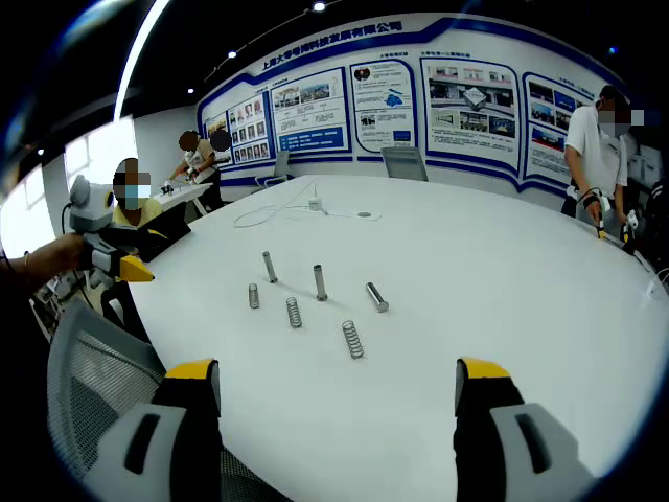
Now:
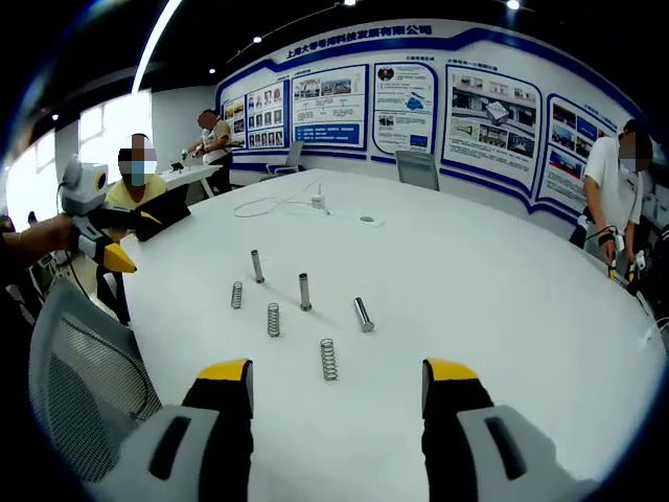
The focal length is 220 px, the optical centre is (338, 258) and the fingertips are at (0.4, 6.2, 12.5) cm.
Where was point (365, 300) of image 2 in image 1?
[376, 284]
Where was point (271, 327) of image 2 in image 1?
[292, 320]
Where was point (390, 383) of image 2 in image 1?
[412, 354]
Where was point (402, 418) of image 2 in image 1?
[430, 401]
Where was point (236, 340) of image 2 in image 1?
[258, 336]
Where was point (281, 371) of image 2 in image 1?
[308, 357]
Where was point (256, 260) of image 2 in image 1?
[268, 262]
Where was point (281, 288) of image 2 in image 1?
[294, 284]
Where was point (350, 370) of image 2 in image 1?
[372, 349]
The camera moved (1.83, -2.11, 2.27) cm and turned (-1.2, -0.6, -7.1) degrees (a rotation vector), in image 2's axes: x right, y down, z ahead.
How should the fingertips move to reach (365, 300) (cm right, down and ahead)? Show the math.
In image 1: (376, 284)
Lens distortion: small
Without the rotation = (376, 284) rotated by (1.2, 0.6, 7.1) degrees = (375, 284)
Disparity in y = 284 - 300 = -16 px
Pixels from centre = 284 - 258 = 26 px
Depth = (focal length · move down - pixels from centre · move ahead) / disparity = (220 · (-2.11) - 26 · 2.27) / (-16) = (-464.2 - 59.02) / (-16) = -523.22 / (-16) = 32.7 cm
Right of the camera = (x - centre x) · depth / focal length = (365 - 338) · 32.7 / 220 = 4.0 cm
Down from the camera = (y - centre y) · depth / focal length = (300 - 258) · 32.7 / 220 = 6.2 cm
From the fingertips = (right, down, depth) - fingertips = (4.0, 6.2, 32.7) - (0.4, 6.2, 12.5) = (3.6, 0.0, 20.2) cm
Between the fingers? no
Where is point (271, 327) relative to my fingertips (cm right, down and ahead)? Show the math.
In image 1: (292, 320)
Lens distortion: too large to triangulate
Estimated depth ≈ 27.4 cm
Right of the camera ≈ -8.9 cm
Down from the camera ≈ 9.2 cm
From the fingertips = (right, down, depth) - fingertips = (-8.9, 9.2, 27.4) - (0.4, 6.2, 12.5) = (-9.3, 3.0, 14.9) cm
Between the fingers? no
